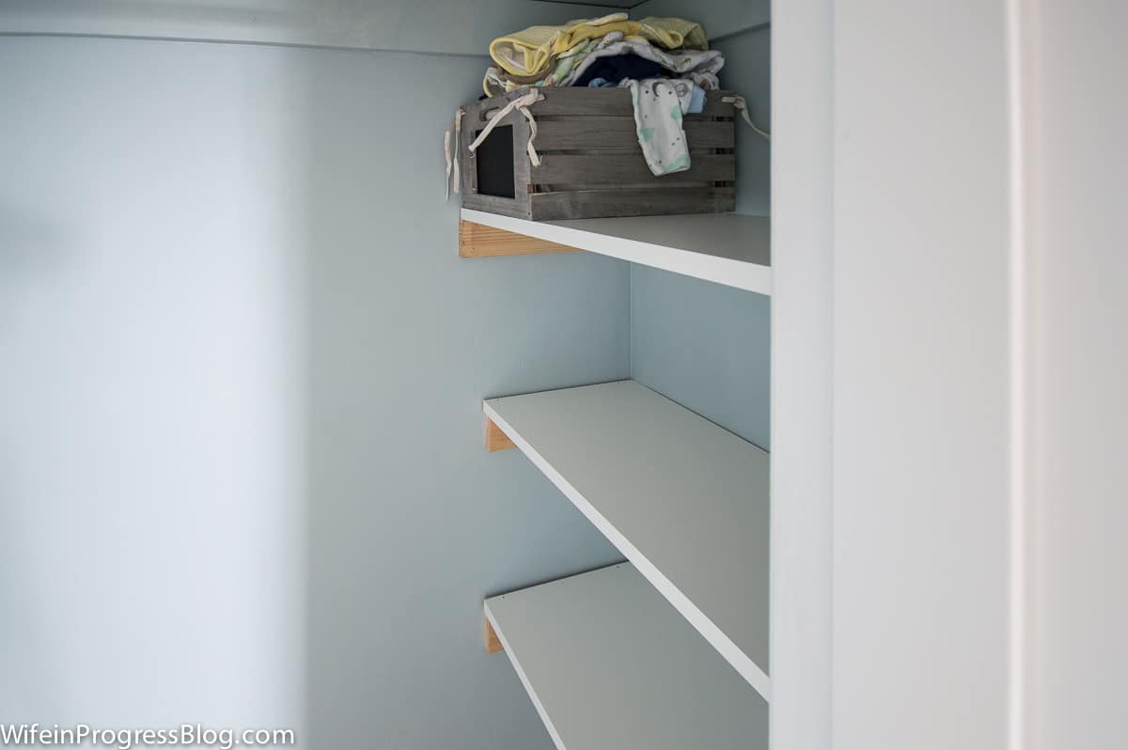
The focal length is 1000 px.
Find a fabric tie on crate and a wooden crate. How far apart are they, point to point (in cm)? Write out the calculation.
Fabric tie on crate: pixel (455, 158), depth ≈ 148.7 cm
Wooden crate: pixel (592, 159), depth ≈ 123.2 cm
Offset across the image ≈ 20.5 cm
Depth offset = 148.7 − 123.2 = 25.5 cm
Distance = √(offset across the image² + depth offset²) = √(20.5² + 25.5²) = 32.7 cm
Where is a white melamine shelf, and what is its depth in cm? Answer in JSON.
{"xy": [664, 502], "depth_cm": 121.4}
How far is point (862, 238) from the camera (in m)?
0.64
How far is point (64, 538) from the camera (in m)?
1.42
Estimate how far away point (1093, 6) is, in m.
0.56
